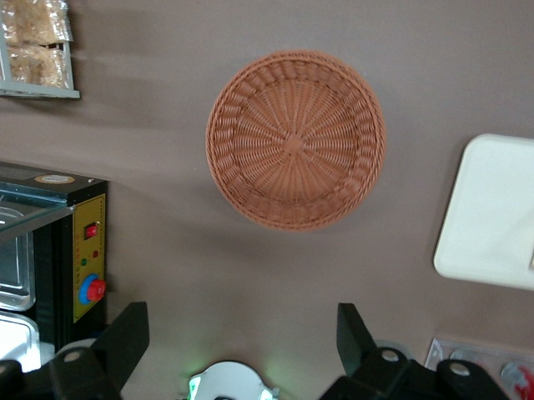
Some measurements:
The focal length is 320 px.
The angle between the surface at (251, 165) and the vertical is 88°.
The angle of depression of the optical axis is 75°.
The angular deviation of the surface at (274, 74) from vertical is 33°.
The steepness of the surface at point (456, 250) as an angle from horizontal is 1°.
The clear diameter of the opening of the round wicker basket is 274 mm.
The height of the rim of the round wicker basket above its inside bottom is 46 mm.
